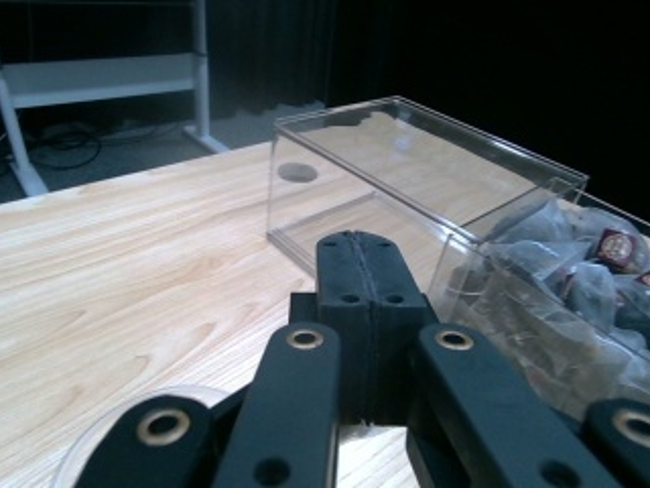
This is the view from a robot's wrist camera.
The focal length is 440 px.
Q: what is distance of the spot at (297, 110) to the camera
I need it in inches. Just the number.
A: 98.0
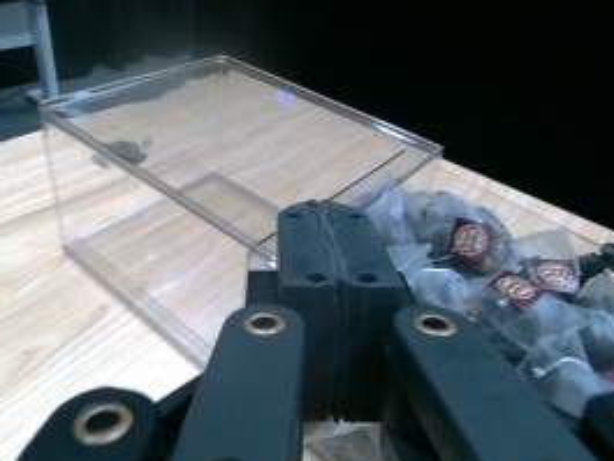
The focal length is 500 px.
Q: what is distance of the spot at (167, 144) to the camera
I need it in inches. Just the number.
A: 14.8
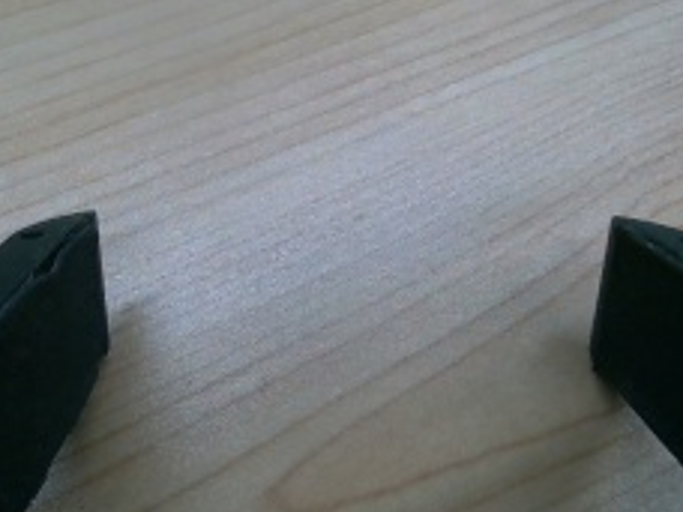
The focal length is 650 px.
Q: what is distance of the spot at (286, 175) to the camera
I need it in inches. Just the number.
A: 4.6
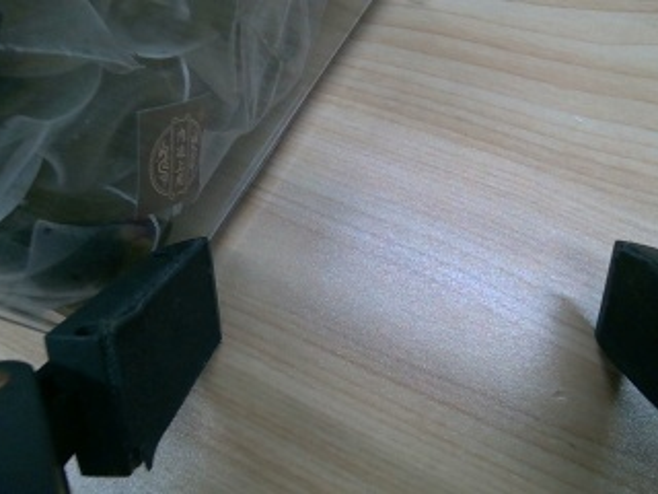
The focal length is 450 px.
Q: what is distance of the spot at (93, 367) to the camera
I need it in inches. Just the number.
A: 2.5
